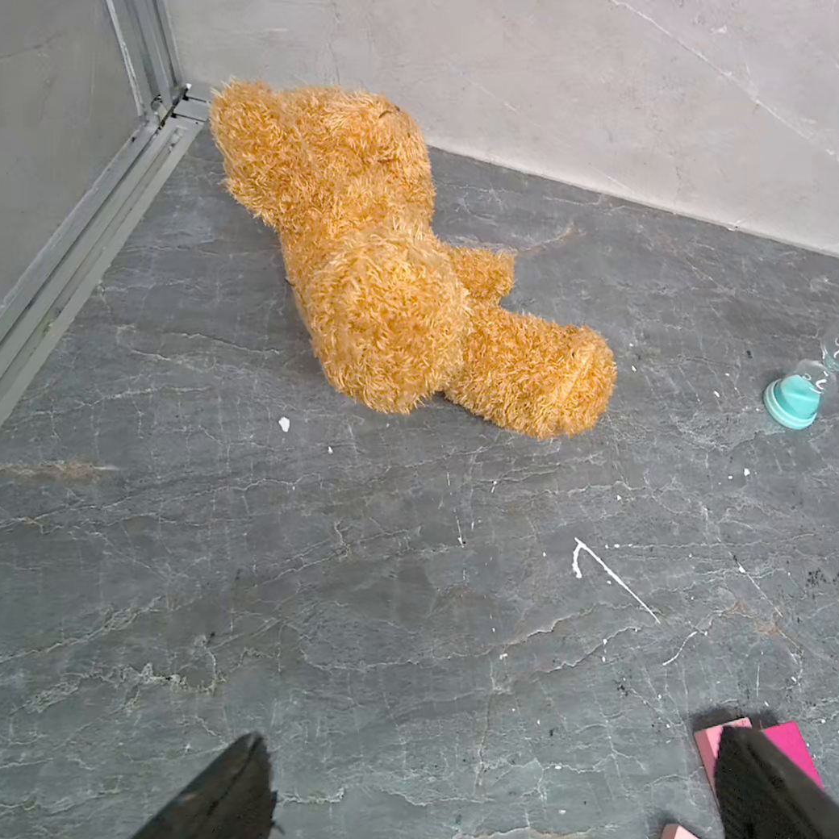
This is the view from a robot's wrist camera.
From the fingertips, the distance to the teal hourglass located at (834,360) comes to 401 mm.
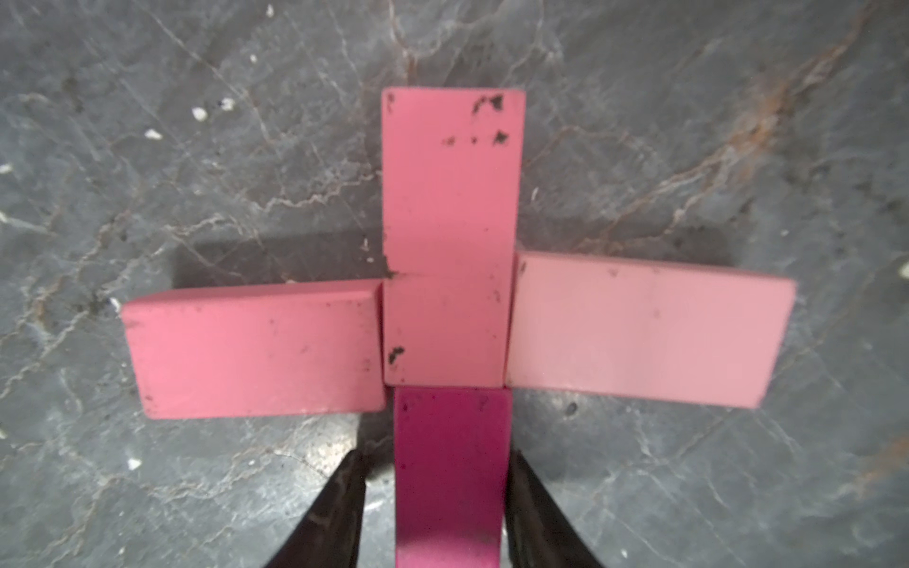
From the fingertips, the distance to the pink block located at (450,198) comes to 74 mm.
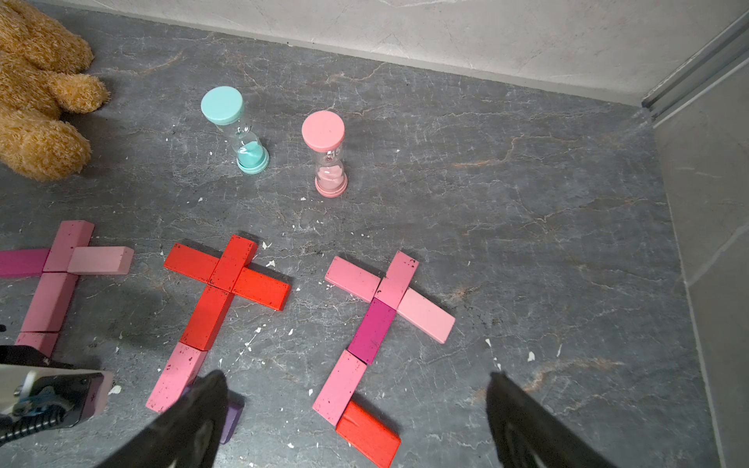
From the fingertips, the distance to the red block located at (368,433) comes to 207 mm.
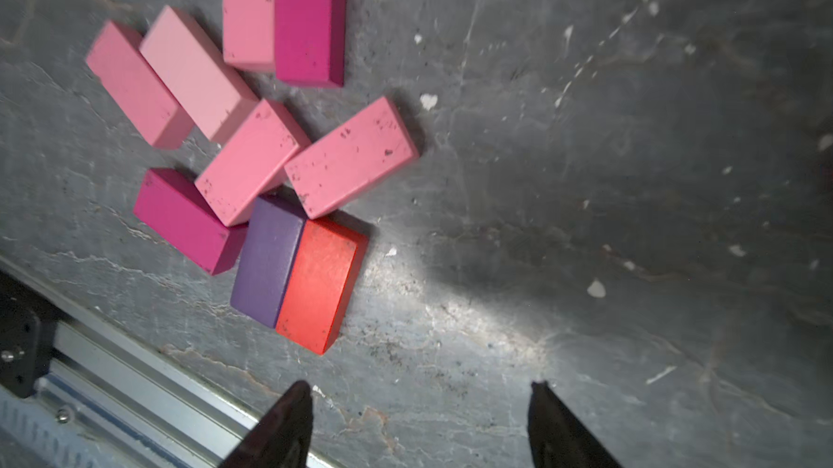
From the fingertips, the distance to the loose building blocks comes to 130 mm.
